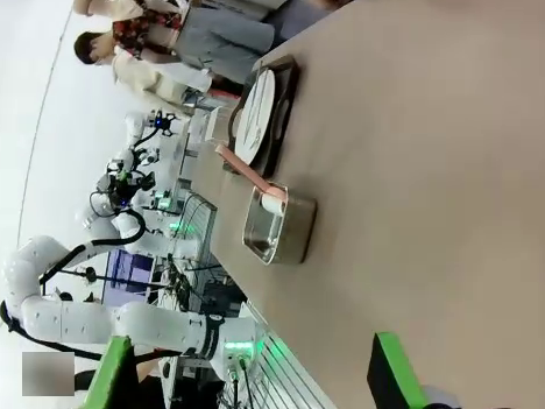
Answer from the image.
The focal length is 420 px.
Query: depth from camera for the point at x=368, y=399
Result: ~0.427 m.
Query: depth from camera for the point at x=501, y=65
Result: ~0.353 m.
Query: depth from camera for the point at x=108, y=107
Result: ~4.292 m.
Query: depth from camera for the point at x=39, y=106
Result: ~3.960 m.
